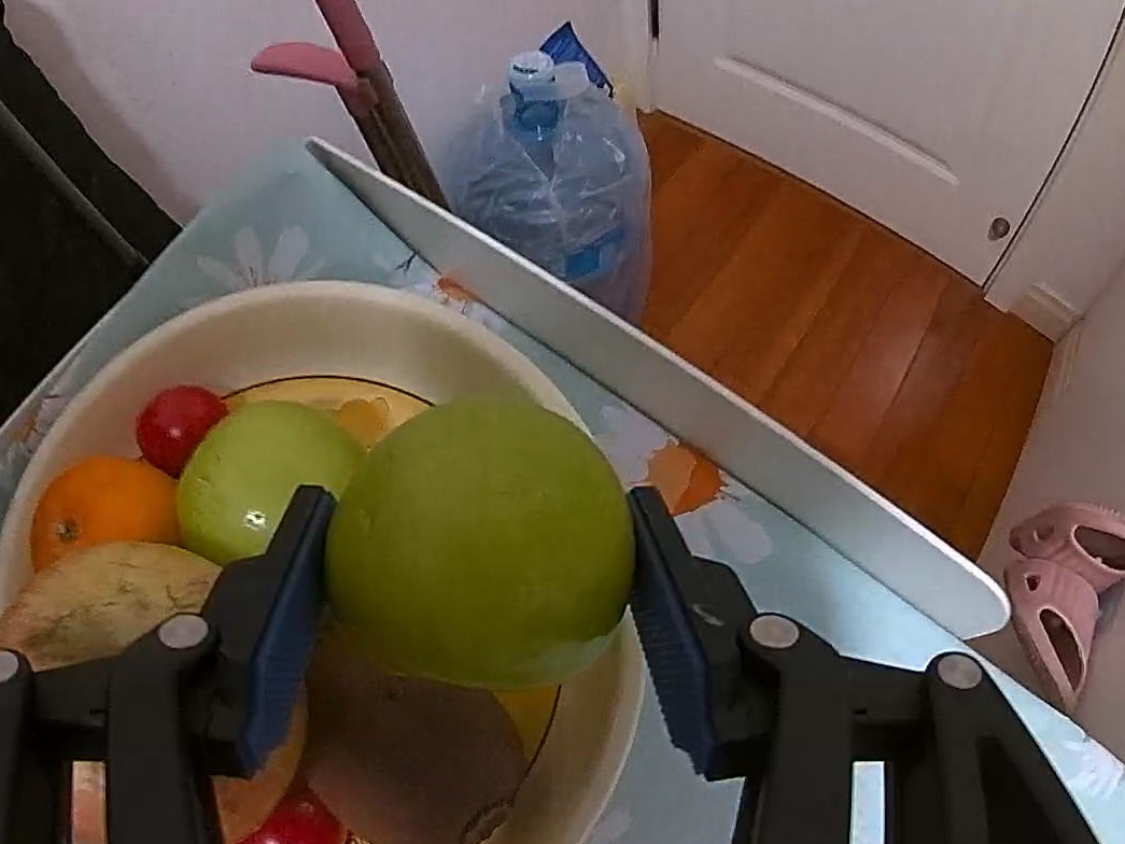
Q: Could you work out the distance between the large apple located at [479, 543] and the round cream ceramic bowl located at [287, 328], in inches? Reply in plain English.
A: About 5.2 inches apart.
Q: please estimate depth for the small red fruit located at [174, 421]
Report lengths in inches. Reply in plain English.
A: 7.3 inches.
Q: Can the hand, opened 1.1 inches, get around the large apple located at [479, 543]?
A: No.
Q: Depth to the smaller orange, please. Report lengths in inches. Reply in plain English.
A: It's roughly 6.2 inches from the lens.
